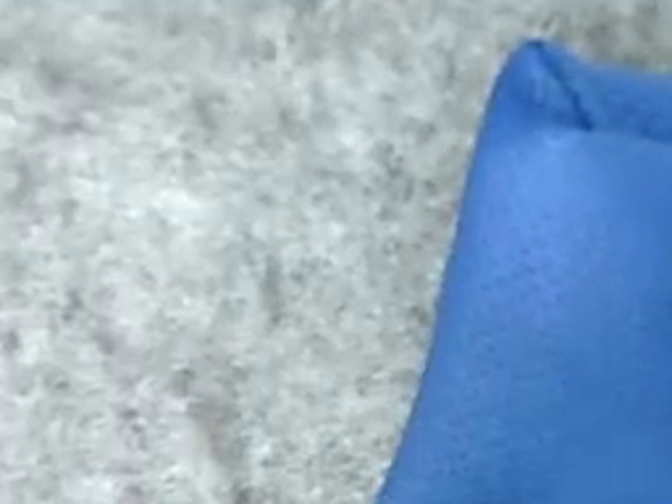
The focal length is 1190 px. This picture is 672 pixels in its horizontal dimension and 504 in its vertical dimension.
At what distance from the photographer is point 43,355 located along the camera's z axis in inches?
4.72

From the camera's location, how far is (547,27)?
0.338 ft

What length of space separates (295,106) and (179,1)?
1.3cm

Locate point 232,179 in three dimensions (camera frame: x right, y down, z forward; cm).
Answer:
(-0.9, -0.6, 11.1)

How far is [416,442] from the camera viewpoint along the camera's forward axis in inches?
4.55

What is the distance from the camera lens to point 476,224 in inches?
4.19

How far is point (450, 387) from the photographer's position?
11.2cm

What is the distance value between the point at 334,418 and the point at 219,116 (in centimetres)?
3.1

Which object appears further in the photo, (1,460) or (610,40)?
(1,460)

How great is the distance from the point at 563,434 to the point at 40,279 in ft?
0.17

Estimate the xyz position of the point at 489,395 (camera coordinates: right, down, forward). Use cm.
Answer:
(1.4, 1.3, 11.1)

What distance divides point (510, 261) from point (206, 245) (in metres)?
0.03

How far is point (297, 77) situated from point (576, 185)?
26 mm

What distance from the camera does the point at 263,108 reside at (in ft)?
0.36

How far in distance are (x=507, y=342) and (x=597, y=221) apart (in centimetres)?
1.4

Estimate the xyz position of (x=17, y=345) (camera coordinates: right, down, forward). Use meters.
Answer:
(-0.030, 0.009, 0.120)

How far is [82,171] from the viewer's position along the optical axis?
0.370 feet

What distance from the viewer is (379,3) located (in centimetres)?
10.4

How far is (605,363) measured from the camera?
109 millimetres
